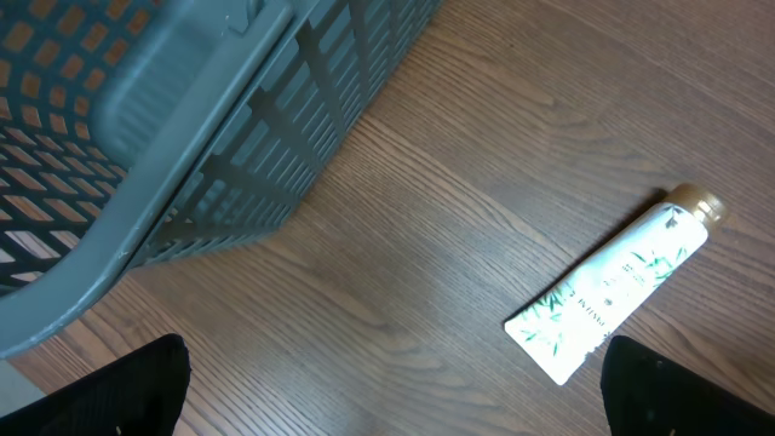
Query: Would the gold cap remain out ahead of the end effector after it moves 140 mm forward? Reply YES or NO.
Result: YES
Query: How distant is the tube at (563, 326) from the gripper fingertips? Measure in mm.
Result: 315
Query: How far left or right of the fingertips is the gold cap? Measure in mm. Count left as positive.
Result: -270
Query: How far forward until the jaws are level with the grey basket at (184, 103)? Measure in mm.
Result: 73
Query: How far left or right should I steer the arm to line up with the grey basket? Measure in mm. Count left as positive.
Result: 73
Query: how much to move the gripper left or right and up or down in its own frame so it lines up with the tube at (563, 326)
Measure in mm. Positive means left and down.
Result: [-160, 174]
